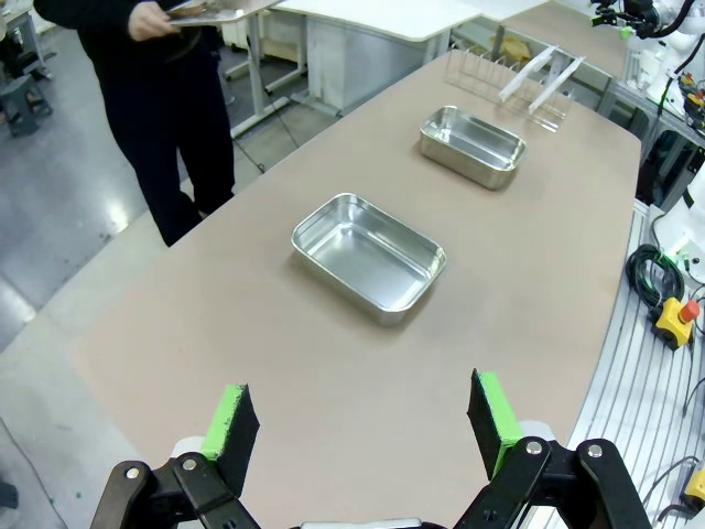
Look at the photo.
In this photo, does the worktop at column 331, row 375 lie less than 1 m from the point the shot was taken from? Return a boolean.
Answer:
true
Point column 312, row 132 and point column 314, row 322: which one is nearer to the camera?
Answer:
point column 314, row 322
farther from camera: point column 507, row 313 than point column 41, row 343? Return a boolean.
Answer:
false
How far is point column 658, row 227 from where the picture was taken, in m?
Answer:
around 0.811 m
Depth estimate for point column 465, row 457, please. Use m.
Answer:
around 0.419 m
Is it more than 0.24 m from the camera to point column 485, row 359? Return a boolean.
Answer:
true
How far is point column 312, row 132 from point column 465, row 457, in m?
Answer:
around 2.154 m
